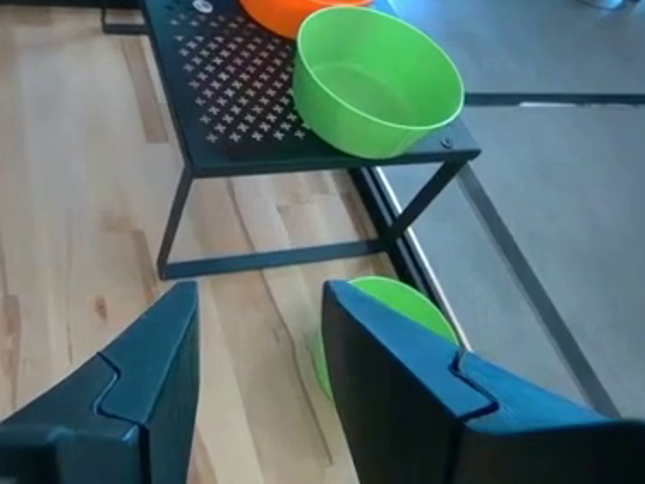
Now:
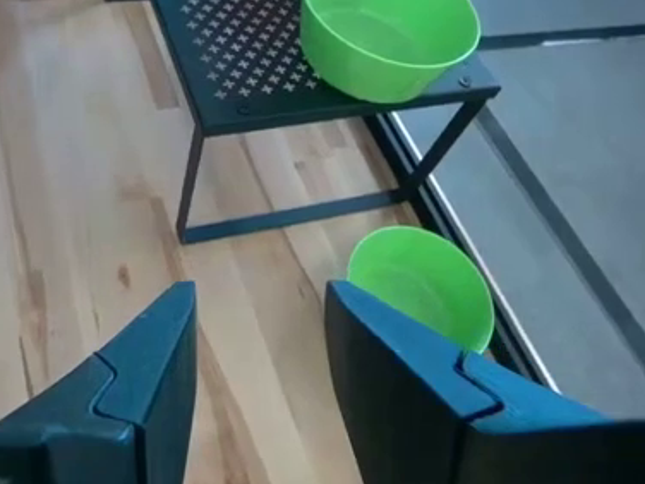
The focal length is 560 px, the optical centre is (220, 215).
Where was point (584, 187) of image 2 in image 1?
[554, 246]
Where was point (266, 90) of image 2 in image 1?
[256, 136]
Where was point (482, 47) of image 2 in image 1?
[464, 107]
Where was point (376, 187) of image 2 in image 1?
[355, 236]
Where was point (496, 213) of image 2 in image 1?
[469, 266]
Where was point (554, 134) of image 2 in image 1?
[529, 192]
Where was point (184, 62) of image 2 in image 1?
[178, 103]
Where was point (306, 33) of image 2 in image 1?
[298, 85]
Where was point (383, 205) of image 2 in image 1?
[361, 254]
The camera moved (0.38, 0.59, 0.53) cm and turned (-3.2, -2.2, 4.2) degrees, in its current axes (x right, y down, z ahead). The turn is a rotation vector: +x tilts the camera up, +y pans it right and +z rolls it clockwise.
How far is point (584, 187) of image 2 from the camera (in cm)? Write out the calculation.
Same point in image 1: (554, 246)
Lens distortion: small
Without the rotation = (554, 246) rotated by (3.2, 2.2, -4.2) degrees = (584, 189)
Parallax in y = 189 - 187 = 2 px, too small to triangulate
Estimated depth ≈ 179.7 cm
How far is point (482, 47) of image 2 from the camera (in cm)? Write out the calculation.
Same point in image 1: (464, 107)
Lens distortion: small
Without the rotation = (464, 107) rotated by (3.2, 2.2, -4.2) degrees = (483, 53)
Parallax in y = 53 - 47 = 6 px, too small to triangulate
Estimated depth ≈ 211.0 cm
